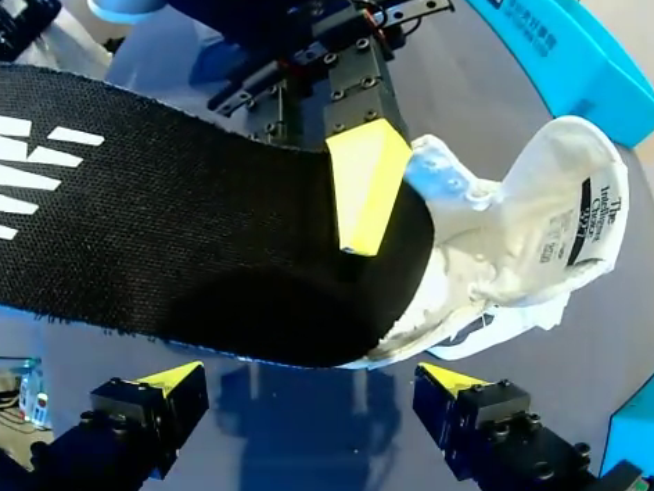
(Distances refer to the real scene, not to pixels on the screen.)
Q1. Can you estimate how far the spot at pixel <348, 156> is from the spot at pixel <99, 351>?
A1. 10.0 in

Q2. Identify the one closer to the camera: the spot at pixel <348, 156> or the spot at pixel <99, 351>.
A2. the spot at pixel <348, 156>

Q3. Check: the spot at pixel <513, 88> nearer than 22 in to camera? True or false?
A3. true

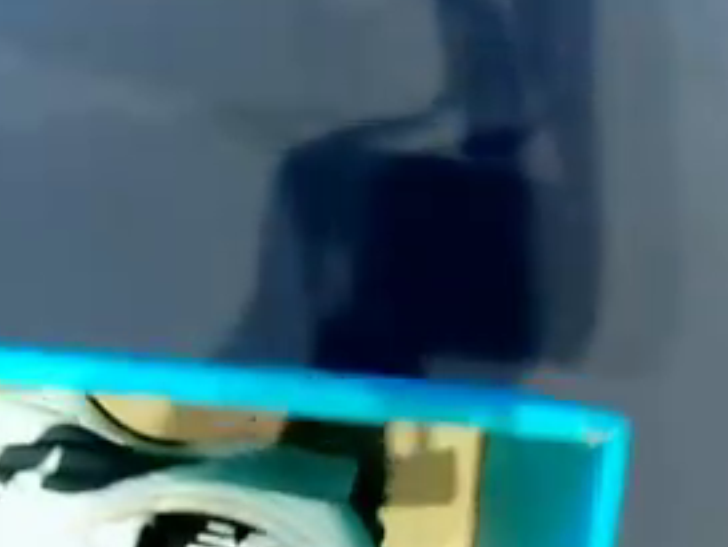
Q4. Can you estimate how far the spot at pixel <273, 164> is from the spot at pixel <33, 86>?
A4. 7.0 in

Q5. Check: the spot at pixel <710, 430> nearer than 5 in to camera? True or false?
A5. false

